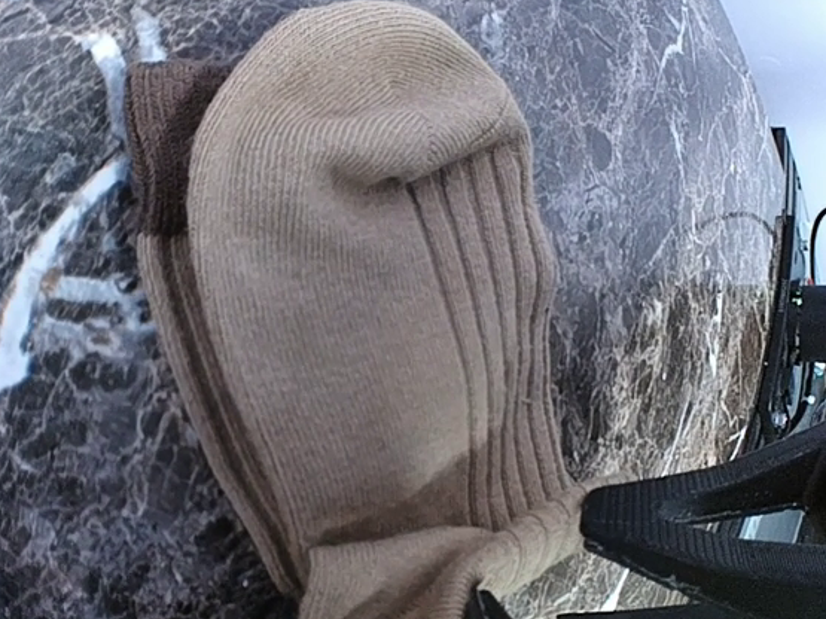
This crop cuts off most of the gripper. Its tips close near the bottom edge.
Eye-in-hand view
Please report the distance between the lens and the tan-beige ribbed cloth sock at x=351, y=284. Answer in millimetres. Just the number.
89
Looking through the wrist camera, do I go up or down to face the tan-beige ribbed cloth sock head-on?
up
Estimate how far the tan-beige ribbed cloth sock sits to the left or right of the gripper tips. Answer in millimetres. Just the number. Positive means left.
5
